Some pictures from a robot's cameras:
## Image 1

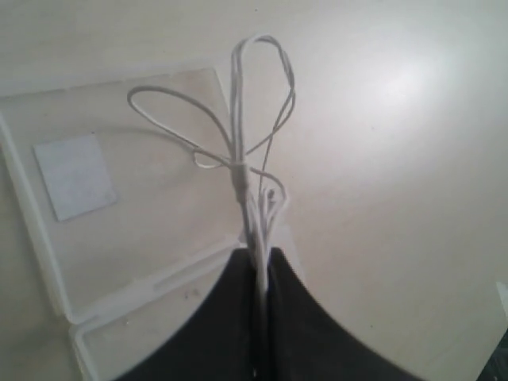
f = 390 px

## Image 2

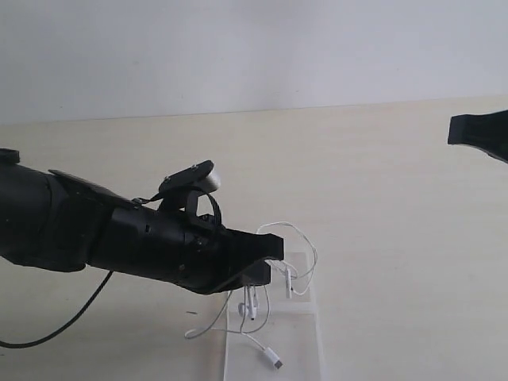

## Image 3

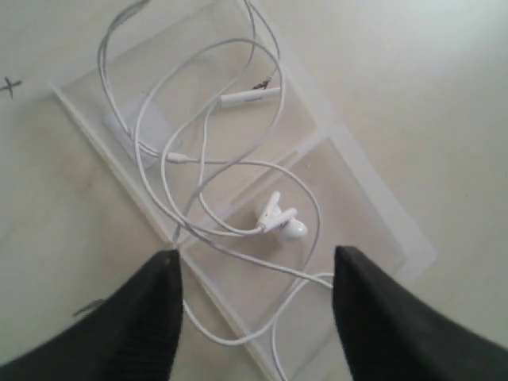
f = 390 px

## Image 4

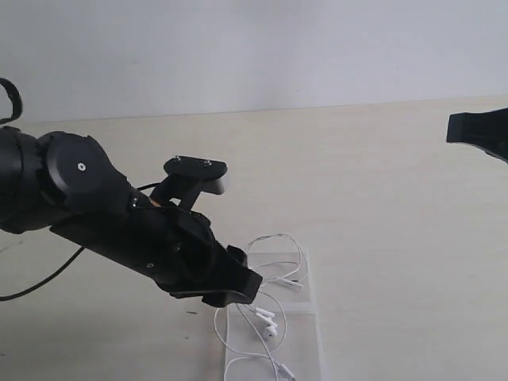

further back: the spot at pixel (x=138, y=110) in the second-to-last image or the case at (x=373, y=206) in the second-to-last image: case at (x=373, y=206) in the second-to-last image
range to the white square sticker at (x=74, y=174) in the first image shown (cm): 16.3
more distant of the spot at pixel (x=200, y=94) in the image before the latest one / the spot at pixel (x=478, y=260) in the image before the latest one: spot at pixel (x=478, y=260) in the image before the latest one
